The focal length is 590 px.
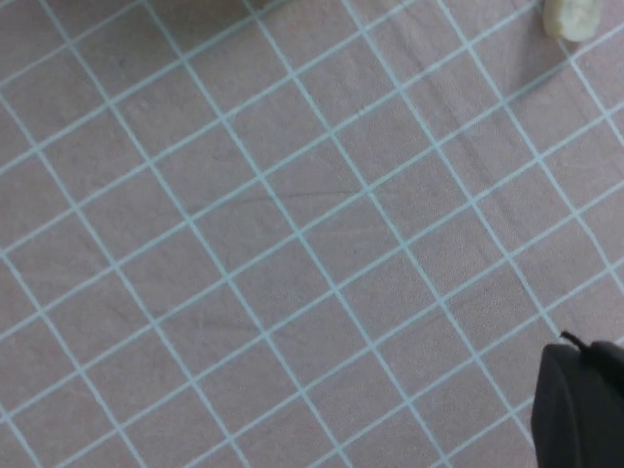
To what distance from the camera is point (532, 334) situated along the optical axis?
0.345 m

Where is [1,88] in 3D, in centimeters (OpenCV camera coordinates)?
(-17.2, -8.1, 34.3)

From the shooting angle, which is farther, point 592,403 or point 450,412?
point 450,412

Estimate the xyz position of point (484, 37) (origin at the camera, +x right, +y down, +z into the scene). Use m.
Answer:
(0.105, -0.120, 0.353)

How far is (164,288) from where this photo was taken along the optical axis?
0.342 m

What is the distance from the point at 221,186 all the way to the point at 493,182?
162 millimetres

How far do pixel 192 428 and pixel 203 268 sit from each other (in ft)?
0.297

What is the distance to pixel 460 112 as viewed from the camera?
0.351m

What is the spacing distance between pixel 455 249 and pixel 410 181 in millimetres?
49

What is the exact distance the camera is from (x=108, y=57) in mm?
345

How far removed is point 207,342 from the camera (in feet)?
1.120

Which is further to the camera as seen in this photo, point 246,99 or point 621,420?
point 246,99

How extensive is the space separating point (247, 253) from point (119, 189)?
3.15 inches

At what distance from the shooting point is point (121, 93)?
34.4 cm

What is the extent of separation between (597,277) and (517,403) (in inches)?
3.56

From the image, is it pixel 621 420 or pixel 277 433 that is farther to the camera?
pixel 277 433

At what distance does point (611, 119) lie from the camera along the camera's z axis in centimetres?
35.3

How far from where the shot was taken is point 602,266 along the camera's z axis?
0.347 meters

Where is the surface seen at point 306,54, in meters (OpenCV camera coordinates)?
(-0.003, -0.106, 0.349)

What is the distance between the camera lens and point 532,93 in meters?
0.352

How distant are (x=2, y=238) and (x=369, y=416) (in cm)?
23.0
